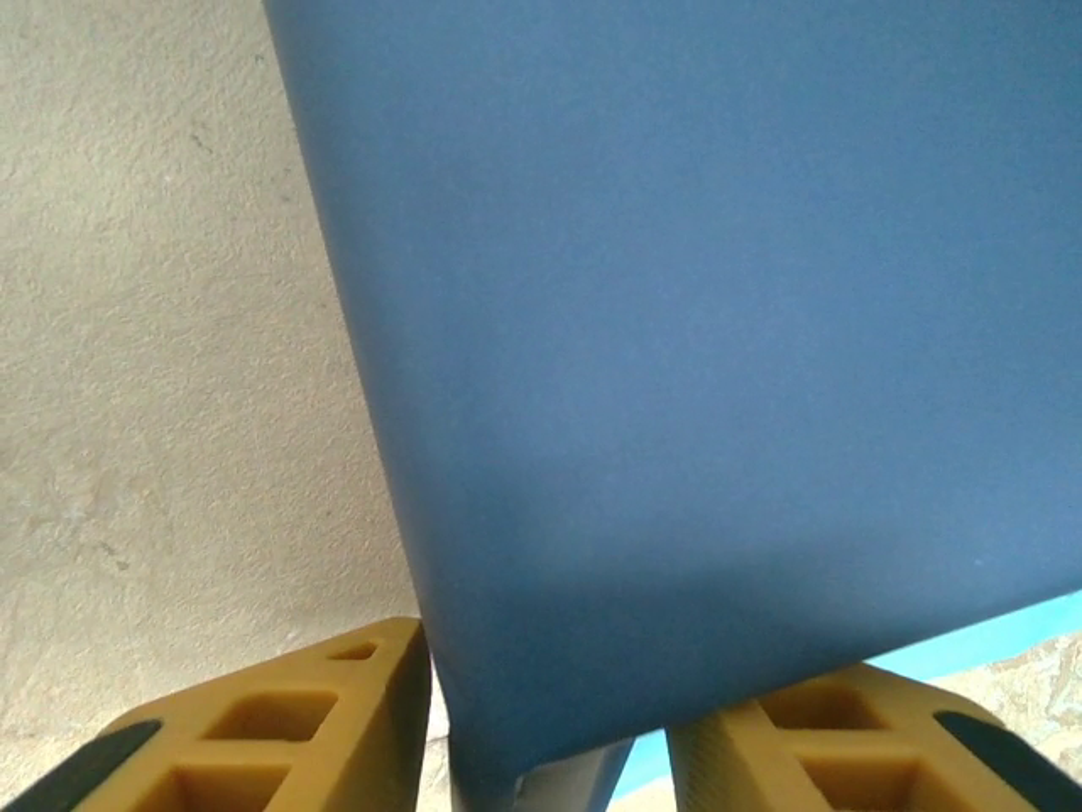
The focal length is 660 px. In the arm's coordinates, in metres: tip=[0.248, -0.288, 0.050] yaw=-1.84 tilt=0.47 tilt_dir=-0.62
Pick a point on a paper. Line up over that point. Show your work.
Paper: at (677, 337)
Spot straight below the gripper: (539, 642)
Error right in the picture ~ 0.007 m
Error up in the picture ~ 0.041 m
Picture right, in the arm's axes = (cos(yaw), sin(yaw)) = (cos(-1.84), sin(-1.84)) = (-0.266, -0.964)
Picture up, in the arm's axes = (-sin(yaw), cos(yaw)) = (0.964, -0.266)
Move = error right * picture right + error up * picture up = 0.007 * (-0.266, -0.964) + 0.041 * (0.964, -0.266) = (0.038, -0.018) m
New position = tip + move = (0.248, -0.288) + (0.038, -0.018) = (0.286, -0.306) m
Distance to move = sqrt(0.038**2 + (-0.018)**2) = 0.042 m
Already lined up (within 0.02 m)? 0.042 >= 0.02, so no
